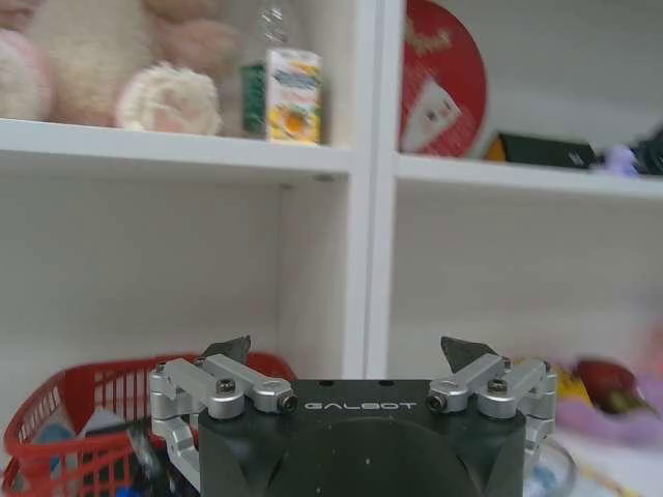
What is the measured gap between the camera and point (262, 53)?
0.361m

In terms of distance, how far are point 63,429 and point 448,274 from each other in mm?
523

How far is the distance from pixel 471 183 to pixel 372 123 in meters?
0.108

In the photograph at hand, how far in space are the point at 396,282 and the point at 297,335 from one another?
20.8 centimetres

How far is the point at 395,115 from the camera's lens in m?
0.306

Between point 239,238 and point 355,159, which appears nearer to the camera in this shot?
point 355,159

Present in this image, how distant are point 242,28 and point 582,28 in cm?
54.9

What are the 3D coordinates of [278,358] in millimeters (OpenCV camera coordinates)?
(-59, 132, 500)

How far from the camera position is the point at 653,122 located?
2.377 ft

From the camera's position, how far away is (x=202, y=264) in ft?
1.635

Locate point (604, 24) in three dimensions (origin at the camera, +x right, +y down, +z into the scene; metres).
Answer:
(0.459, -0.377, 0.662)

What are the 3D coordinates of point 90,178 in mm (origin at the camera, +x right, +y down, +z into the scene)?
(-246, -77, 419)

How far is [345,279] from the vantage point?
311mm

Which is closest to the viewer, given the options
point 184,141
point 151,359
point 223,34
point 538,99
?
point 184,141

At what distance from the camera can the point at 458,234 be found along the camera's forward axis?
62.0 centimetres

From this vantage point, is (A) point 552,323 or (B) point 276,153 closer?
(B) point 276,153

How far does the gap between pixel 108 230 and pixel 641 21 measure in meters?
0.900

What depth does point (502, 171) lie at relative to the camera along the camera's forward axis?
1.130 feet

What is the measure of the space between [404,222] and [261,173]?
12.31 inches

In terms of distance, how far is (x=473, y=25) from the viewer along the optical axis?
58.3cm

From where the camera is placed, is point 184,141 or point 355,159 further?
point 355,159

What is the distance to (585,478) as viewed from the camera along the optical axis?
450 millimetres

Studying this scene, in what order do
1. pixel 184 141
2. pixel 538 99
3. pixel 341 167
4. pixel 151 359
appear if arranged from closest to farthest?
pixel 184 141
pixel 341 167
pixel 151 359
pixel 538 99
